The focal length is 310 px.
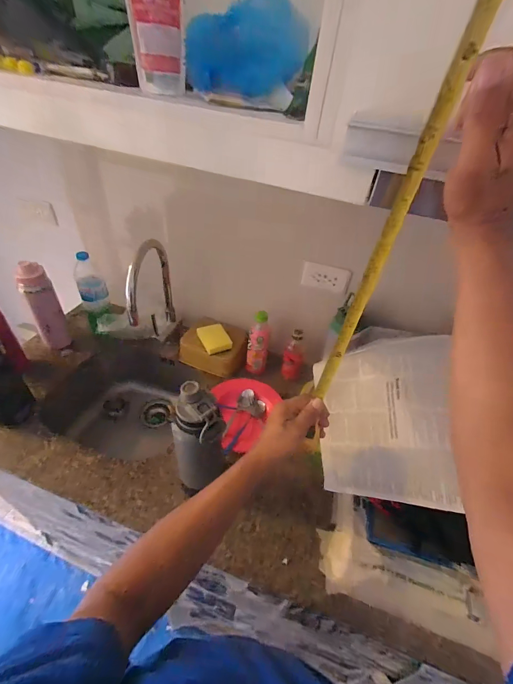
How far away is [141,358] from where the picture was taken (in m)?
1.047

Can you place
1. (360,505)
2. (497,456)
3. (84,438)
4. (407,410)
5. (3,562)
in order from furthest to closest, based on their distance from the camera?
(3,562)
(84,438)
(360,505)
(407,410)
(497,456)

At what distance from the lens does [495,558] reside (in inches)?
9.51

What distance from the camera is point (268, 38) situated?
0.413 meters

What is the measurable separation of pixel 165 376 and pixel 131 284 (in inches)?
18.88

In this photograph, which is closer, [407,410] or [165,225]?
[407,410]

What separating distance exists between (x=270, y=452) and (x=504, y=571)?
0.926 ft

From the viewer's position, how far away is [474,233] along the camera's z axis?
266 mm

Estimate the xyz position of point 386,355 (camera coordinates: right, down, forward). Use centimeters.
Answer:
(26.9, 2.9, 63.3)

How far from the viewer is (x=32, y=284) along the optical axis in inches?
31.88

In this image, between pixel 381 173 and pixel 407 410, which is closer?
pixel 381 173

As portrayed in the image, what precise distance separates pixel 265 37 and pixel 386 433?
0.650 m

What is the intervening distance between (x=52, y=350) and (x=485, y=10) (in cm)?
110.0

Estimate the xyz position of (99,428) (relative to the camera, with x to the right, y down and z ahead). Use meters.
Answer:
(-0.506, 0.279, 0.987)

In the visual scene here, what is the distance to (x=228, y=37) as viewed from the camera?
0.405 m

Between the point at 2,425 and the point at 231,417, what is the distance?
0.537 metres

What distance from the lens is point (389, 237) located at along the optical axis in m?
0.317

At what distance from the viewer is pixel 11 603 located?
119.5cm

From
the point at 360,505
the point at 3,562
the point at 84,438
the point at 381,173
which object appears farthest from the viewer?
the point at 3,562

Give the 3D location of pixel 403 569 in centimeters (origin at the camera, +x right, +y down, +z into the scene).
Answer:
(27.1, 42.1, 56.5)

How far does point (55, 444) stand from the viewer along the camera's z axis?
0.717m

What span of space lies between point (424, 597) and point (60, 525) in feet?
3.641

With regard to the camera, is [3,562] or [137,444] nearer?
[137,444]
